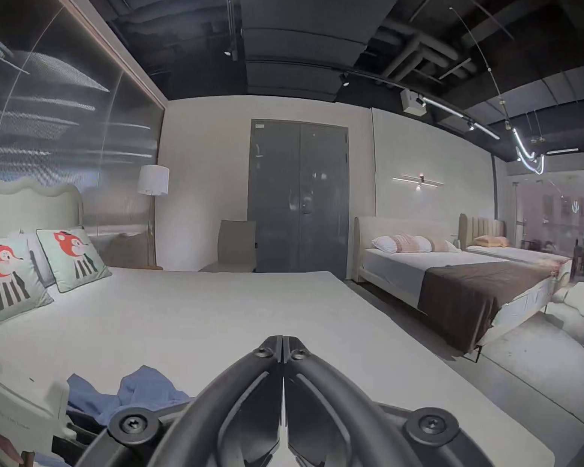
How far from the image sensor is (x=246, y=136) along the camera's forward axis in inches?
109.67

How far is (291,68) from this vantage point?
7.101ft

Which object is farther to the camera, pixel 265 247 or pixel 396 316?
pixel 265 247

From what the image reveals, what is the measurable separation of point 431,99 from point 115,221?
4.283 metres

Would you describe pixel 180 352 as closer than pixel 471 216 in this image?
Yes

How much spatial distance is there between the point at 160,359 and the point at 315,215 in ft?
8.990

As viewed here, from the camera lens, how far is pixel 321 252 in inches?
119.58

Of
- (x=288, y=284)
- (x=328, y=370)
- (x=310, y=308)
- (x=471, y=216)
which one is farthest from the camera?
(x=471, y=216)

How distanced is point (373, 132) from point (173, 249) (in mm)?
3489

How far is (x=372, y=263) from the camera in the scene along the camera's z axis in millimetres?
2561

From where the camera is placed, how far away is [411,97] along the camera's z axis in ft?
9.562

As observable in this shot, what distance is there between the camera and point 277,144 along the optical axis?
285.6 cm

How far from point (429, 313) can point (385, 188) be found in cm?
218.6

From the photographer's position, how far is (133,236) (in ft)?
6.951

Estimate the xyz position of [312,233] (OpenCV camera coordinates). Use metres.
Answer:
(0.283, 0.004, 2.999)

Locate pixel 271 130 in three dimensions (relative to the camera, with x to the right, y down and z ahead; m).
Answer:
(-0.286, -1.480, 2.830)

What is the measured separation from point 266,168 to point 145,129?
1794 mm

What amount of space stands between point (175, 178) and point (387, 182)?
3.152 meters

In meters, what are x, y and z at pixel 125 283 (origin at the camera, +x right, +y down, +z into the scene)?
(-0.889, 0.256, 0.893)

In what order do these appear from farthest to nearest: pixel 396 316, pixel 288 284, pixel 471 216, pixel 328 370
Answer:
pixel 471 216, pixel 396 316, pixel 288 284, pixel 328 370

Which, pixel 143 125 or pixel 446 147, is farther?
pixel 446 147

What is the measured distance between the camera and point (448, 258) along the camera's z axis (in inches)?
79.53

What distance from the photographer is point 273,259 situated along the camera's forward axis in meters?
2.930
